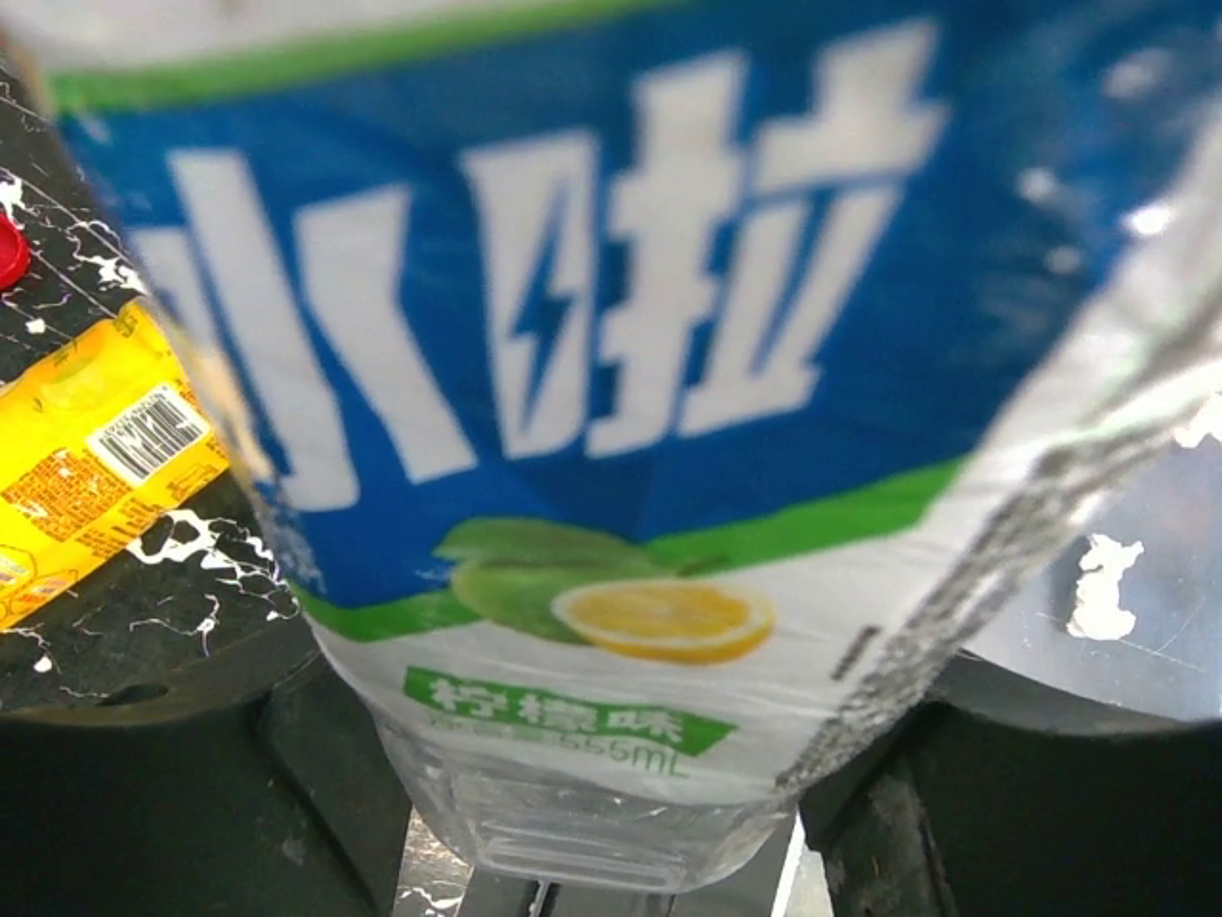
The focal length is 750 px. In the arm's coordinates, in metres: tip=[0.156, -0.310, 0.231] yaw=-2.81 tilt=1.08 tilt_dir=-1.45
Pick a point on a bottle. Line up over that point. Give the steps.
Bottle: at (669, 358)
Going straight down, the gripper lands at: (604, 562)
Error right in the image ≈ -0.033 m (as if seen from straight overhead; perspective puts the point's pixel right of the landing spot)
Error up in the image ≈ 0.008 m
Image right, in the arm's axes = (cos(yaw), sin(yaw)) = (cos(-2.81), sin(-2.81)) = (-0.946, -0.326)
Image up, in the arm's axes = (-sin(yaw), cos(yaw)) = (0.326, -0.946)
Move = error right × image right + error up × image up = -0.033 × (-0.946, -0.326) + 0.008 × (0.326, -0.946) = (0.034, 0.003) m
New position = tip + move = (0.156, -0.310) + (0.034, 0.003) = (0.190, -0.307) m
Distance to move = √(0.034² + 0.003²) = 0.034 m
Lined up before moving (within 0.02 m)? 0.034 ≥ 0.02, so no
